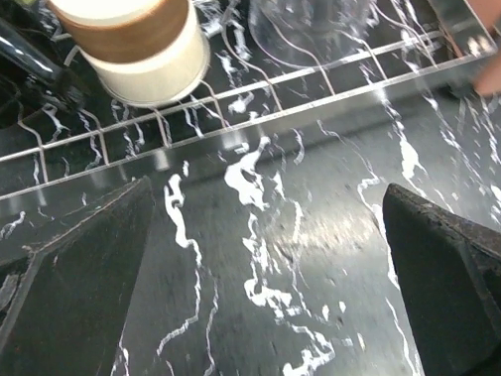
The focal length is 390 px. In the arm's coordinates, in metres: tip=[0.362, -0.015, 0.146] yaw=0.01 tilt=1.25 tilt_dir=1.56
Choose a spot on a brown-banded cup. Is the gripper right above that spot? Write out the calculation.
Brown-banded cup: at (124, 12)
Going straight down, the gripper lands at: (261, 239)
Error right in the picture ≈ -0.067 m
Error up in the picture ≈ 0.087 m
Picture right, in the arm's axes = (cos(yaw), sin(yaw)) = (cos(0.01), sin(0.01)) = (1.000, 0.010)
Picture up, in the arm's axes = (-sin(yaw), cos(yaw)) = (-0.010, 1.000)
Move = error right · picture right + error up · picture up = -0.067 · (1.000, 0.010) + 0.087 · (-0.010, 1.000) = (-0.068, 0.086) m
New position = tip + move = (0.362, -0.015) + (-0.068, 0.086) = (0.294, 0.071) m
Distance to move = √((-0.068)² + 0.086²) = 0.110 m
Lined up (within 0.02 m)? 0.110 ≥ 0.02, so no
